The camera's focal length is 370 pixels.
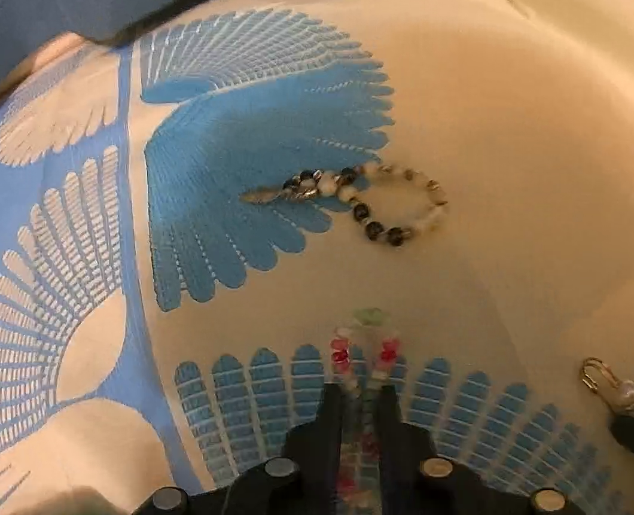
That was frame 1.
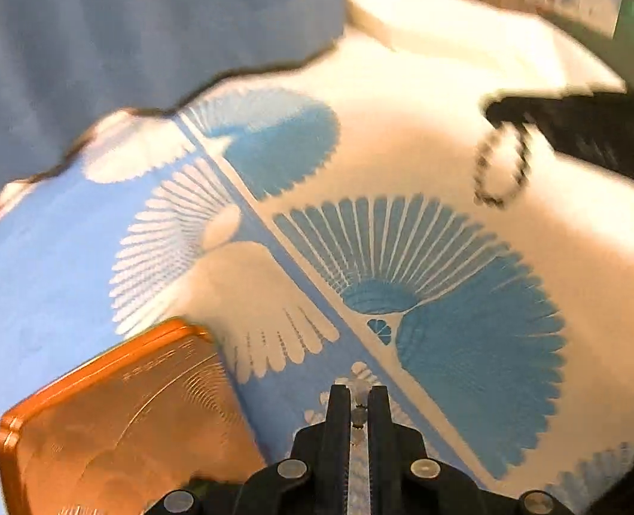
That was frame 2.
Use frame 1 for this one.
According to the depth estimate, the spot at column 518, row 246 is 5.9 in from the camera.
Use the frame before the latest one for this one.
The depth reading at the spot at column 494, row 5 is 10.5 in.
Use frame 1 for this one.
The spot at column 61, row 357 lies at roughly 5.5 in from the camera.
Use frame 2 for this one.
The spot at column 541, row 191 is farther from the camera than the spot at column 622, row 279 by 2.9 in.
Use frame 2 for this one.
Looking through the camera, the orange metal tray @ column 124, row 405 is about 9.6 in away.
